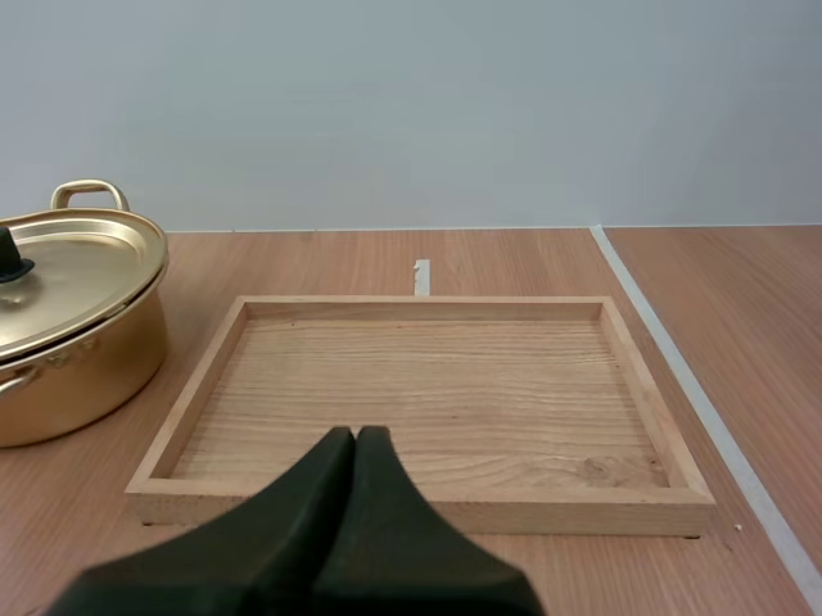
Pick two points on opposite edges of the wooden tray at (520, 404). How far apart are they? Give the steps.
Physical size ≈ 26.0 cm
Edge pixels: (170, 412), (670, 416)
Apparent size = √((670 - 170)² + (416 - 412)²) = 500 px
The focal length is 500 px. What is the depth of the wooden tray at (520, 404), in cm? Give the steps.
Depth = focal length × physical size / apparent size = 500 × 26.0 / 500 = 26.0 cm
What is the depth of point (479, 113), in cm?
41.4
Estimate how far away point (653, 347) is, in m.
0.333
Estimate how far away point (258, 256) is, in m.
0.450
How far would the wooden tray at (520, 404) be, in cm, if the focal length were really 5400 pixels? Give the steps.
Depth = focal length × physical size / apparent size = 5400 × 26.0 / 500 = 280.8 cm
